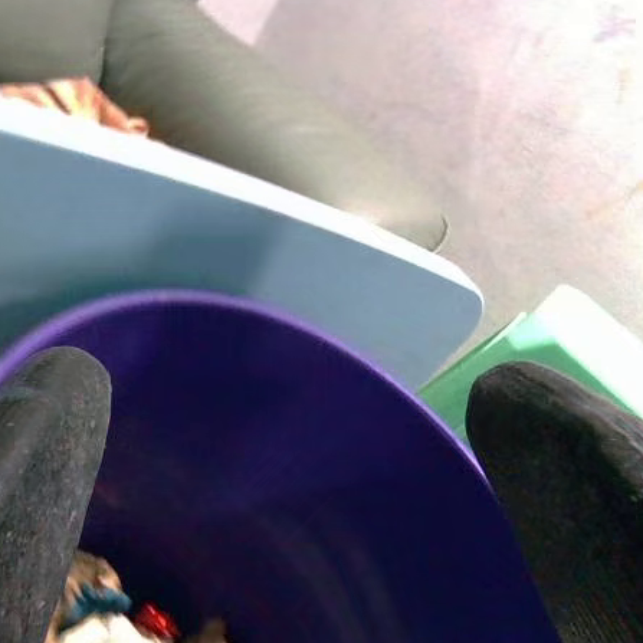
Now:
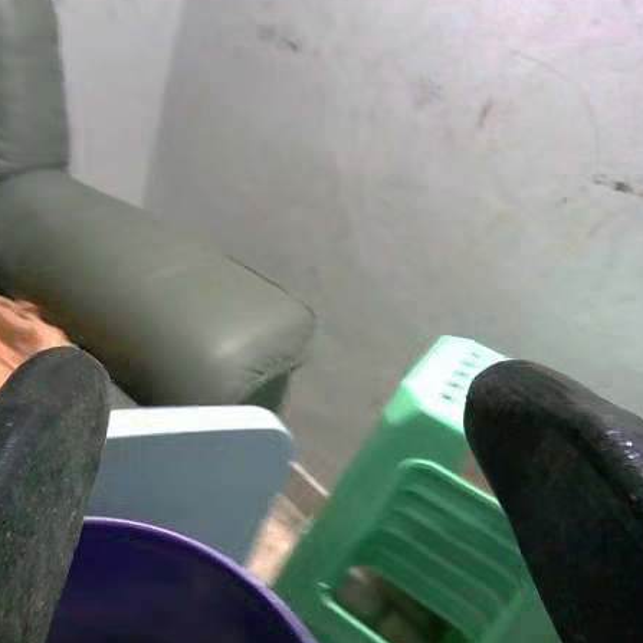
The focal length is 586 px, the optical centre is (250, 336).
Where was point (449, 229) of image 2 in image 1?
[585, 181]
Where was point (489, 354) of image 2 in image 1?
[602, 314]
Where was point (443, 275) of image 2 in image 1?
[561, 229]
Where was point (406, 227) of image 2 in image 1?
[535, 169]
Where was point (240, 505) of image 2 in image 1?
[400, 372]
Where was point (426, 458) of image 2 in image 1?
hidden
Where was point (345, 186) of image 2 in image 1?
[480, 109]
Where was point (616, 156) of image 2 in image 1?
out of view
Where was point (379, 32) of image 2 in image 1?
out of view
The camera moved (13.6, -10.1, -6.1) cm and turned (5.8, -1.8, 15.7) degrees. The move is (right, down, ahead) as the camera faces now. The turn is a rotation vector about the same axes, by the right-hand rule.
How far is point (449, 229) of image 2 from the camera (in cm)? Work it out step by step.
Same point in image 1: (585, 181)
Lens distortion: small
Without the rotation = (585, 181) rotated by (-5.8, 1.8, -15.7) degrees = (553, 155)
Disparity in x = 553 - 449 = 104 px
Pixels from centre = 553 - 250 = 303 px
Depth = (focal length × move right - pixels from centre × move ahead) / disparity = (586 × 13.6 - 303 × (-6.1)) / 104 = (7969.6 - (-1848.3)) / 104 = 9817.9 / 104 = 94.4 cm
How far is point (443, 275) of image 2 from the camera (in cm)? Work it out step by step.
Same point in image 1: (561, 229)
Lens distortion: small
Without the rotation = (561, 229) rotated by (-5.8, 1.8, -15.7) degrees = (545, 206)
Disparity in x = 545 - 443 = 102 px
Pixels from centre = 545 - 250 = 295 px
Depth = (focal length × move right - pixels from centre × move ahead) / disparity = (586 × 13.6 - 295 × (-6.1)) / 102 = (7969.6 - (-1799.5)) / 102 = 9769.1 / 102 = 95.8 cm
